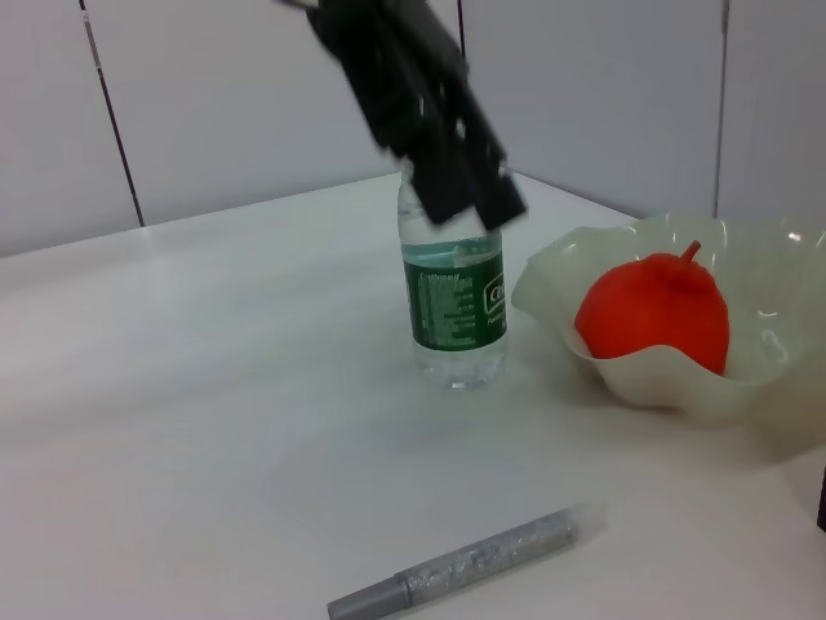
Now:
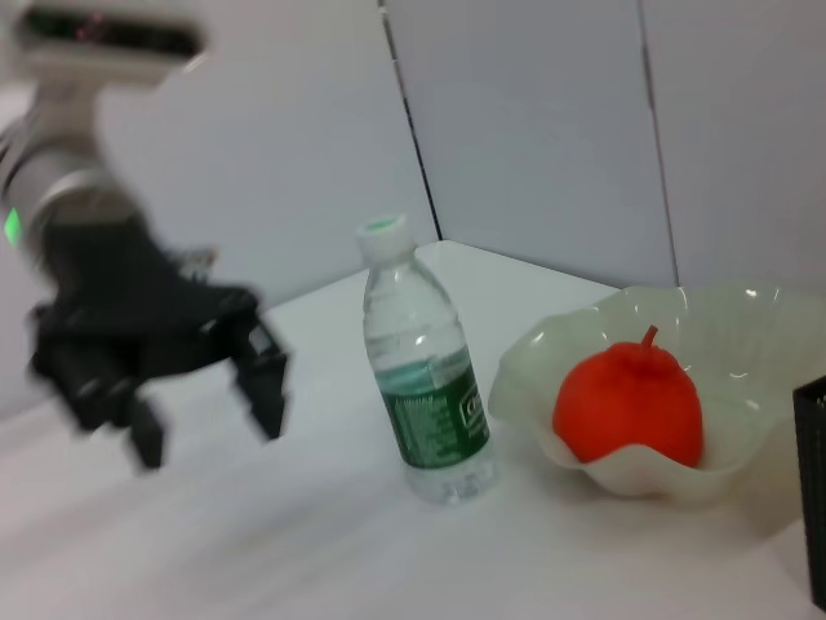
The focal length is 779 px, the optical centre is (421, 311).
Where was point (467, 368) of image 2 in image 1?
[497, 256]
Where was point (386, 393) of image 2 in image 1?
[411, 265]
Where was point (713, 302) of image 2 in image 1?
[754, 239]
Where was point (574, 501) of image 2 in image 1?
[583, 405]
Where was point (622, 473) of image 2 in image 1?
[642, 376]
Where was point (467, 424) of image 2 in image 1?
[488, 310]
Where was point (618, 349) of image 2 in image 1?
[657, 259]
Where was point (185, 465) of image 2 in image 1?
[188, 322]
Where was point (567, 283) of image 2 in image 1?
[598, 214]
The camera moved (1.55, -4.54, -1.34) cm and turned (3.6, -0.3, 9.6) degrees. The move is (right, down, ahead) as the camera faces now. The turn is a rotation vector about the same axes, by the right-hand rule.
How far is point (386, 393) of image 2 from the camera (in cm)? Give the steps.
Same point in image 1: (411, 265)
Lens distortion: small
With the camera's turn undone = (411, 265) rotated by (-3.6, 0.3, -9.6) degrees = (412, 316)
Parallax in y = 316 - 393 = -77 px
Pixels from centre = 316 - 311 = 5 px
Depth = (focal length × move down - pixels from centre × move ahead) / parallax = (779 × (-4.54) - 5 × (-1.34)) / (-77) = (-3536.66 - (-6.7)) / (-77) = -3529.96 / (-77) = 45.8 cm
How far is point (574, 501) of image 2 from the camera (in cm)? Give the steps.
Same point in image 1: (583, 405)
Lens distortion: small
With the camera's turn undone = (583, 405) rotated by (-3.6, 0.3, -9.6) degrees = (606, 426)
Parallax in y = 426 - 501 = -75 px
Pixels from centre = 426 - 311 = 115 px
Depth = (focal length × move down - pixels from centre × move ahead) / parallax = (779 × (-4.54) - 115 × (-1.34)) / (-75) = (-3536.66 - (-154.1)) / (-75) = -3382.56 / (-75) = 45.1 cm
